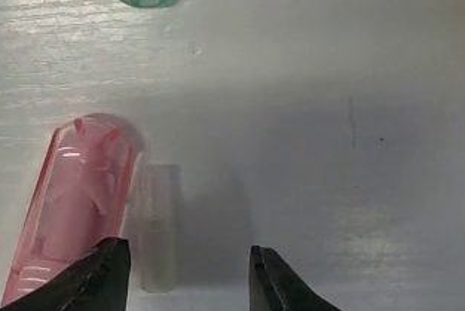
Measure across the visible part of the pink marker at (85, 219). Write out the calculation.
Real size: about 2.4 cm
Endpoints: (31, 203), (121, 230)
Apparent size = sqrt((121 - 31)^2 + (230 - 203)^2) = 94 px
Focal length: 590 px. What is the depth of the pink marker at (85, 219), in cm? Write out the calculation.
Depth = focal length * real size / apparent size = 590 * 2.4 / 94 = 15.1 cm
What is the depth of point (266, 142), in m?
0.152
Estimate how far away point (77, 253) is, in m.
0.153
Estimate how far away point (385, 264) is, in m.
0.163
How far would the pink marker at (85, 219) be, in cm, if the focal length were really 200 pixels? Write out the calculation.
Depth = focal length * real size / apparent size = 200 * 2.4 / 94 = 5.1 cm
